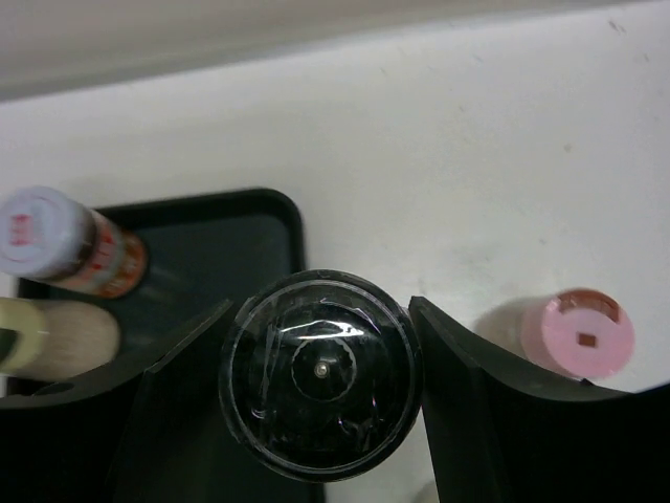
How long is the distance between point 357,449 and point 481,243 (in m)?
0.255

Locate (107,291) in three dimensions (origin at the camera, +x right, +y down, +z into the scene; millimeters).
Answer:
(-183, 29, 325)

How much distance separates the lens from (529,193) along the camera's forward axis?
0.348 metres

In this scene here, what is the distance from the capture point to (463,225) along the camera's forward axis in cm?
34.4

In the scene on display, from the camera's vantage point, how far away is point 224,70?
1.326 feet

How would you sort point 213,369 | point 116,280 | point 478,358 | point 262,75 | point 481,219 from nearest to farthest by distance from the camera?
1. point 478,358
2. point 213,369
3. point 116,280
4. point 481,219
5. point 262,75

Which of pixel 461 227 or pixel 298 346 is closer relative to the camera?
pixel 298 346

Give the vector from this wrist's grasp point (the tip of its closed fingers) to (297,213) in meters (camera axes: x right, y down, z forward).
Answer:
(-0.026, -0.053, 0.183)

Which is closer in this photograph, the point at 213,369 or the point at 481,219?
the point at 213,369

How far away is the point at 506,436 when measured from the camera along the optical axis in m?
0.064

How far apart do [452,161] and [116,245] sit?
0.283m

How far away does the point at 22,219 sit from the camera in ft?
0.873

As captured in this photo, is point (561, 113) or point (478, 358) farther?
point (561, 113)

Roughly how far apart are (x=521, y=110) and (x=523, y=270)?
5.89 inches

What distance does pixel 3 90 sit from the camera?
41.9cm

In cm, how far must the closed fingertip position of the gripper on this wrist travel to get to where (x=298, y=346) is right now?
2.9

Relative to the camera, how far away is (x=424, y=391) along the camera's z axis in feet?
0.408

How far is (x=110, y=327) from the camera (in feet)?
1.085

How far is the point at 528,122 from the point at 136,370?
1.250 feet

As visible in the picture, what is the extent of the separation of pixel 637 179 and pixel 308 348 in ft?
1.169

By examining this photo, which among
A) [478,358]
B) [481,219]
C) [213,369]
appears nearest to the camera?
[478,358]

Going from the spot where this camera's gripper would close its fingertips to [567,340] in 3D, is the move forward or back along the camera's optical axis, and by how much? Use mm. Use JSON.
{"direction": "forward", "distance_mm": 62}

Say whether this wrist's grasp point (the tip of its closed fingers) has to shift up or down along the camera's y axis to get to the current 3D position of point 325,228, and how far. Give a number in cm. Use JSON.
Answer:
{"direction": "up", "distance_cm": 4.2}

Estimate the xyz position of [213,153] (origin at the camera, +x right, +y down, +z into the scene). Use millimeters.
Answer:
(-114, -94, 379)

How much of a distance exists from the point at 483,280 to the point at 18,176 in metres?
0.436

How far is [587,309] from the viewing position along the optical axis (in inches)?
8.41

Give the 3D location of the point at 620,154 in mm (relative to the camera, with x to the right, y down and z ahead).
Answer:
(245, -87, 352)
